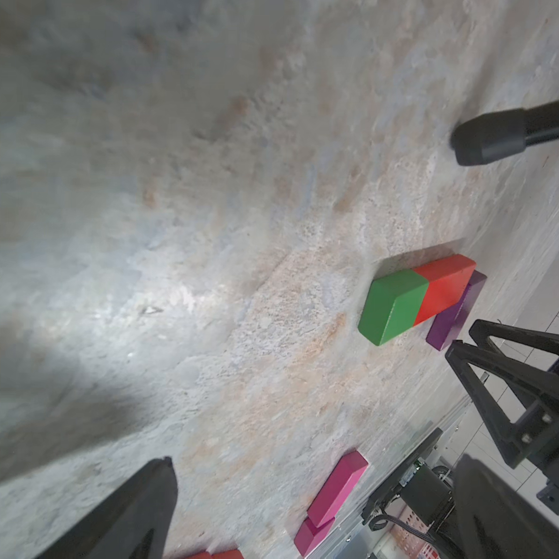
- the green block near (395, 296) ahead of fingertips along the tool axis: 6.5 centimeters
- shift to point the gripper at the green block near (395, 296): 3.6 centimeters to the right / 2.2 centimeters up
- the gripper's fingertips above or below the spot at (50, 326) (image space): below
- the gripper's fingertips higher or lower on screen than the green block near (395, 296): lower
